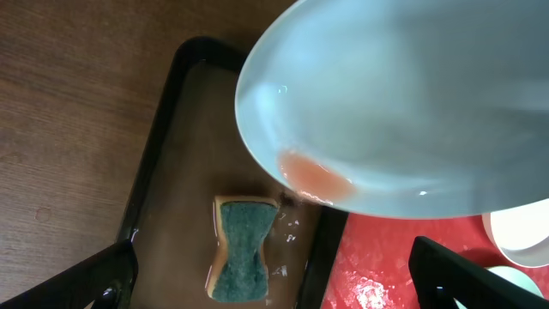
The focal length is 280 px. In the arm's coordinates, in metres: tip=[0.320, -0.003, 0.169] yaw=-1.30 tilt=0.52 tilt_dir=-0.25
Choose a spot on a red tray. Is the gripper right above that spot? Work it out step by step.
Red tray: pixel (387, 266)
Spot straight below the gripper: (223, 188)
Offset right in the image ≈ 0.187 m
Offset up in the image ≈ -0.097 m
Image right, in the arm's axes = (cos(yaw), sin(yaw)) = (cos(-1.30), sin(-1.30)) = (0.267, -0.964)
Image up, in the arm's axes = (-sin(yaw), cos(yaw)) = (0.964, 0.267)
Move = offset right · image right + offset up · image up = 0.187 · (0.267, -0.964) + (-0.097) · (0.964, 0.267) = (-0.044, -0.206) m
Goal = tip + move = (0.320, -0.003) + (-0.044, -0.206) = (0.276, -0.209) m
Length of the move = √((-0.044)² + (-0.206)²) = 0.211 m
Lined up (within 0.02 m)? 0.211 ≥ 0.02, so no
